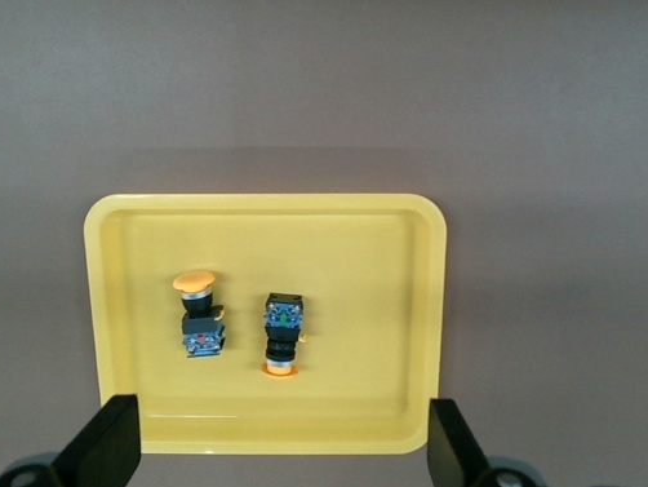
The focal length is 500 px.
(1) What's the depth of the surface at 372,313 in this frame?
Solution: Relative to the camera, the surface at 372,313 sits at a depth of 50.4 centimetres.
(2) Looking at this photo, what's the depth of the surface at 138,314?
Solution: The distance between the lens and the surface at 138,314 is 50.3 centimetres.
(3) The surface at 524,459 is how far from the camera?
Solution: The camera is separated from the surface at 524,459 by 54.1 centimetres.
